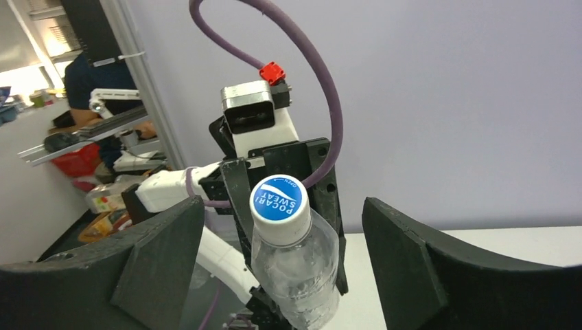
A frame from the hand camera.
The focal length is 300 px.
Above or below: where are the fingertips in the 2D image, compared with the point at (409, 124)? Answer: below
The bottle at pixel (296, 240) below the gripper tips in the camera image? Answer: yes
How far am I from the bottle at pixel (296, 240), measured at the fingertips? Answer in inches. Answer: 0.9 inches
